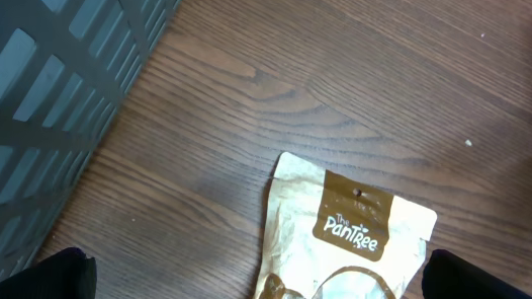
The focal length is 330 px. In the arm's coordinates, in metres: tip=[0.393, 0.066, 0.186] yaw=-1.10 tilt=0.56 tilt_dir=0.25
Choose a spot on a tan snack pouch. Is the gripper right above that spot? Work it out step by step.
Tan snack pouch: at (353, 236)
Going straight down, the gripper lands at: (217, 210)
Offset right in the picture ≈ 0.114 m
Offset up in the picture ≈ -0.021 m
Picture right, in the arm's axes = (cos(yaw), sin(yaw)) = (cos(-1.10), sin(-1.10)) = (0.454, -0.891)
Picture up, in the arm's axes = (-sin(yaw), cos(yaw)) = (0.891, 0.454)
Move = offset right × picture right + offset up × picture up = 0.114 × (0.454, -0.891) + (-0.021) × (0.891, 0.454) = (0.033, -0.111) m
New position = tip + move = (0.393, 0.066) + (0.033, -0.111) = (0.426, -0.045) m
Distance to move = √(0.033² + (-0.111)²) = 0.116 m
Lined up (within 0.02 m)? 0.116 ≥ 0.02, so no
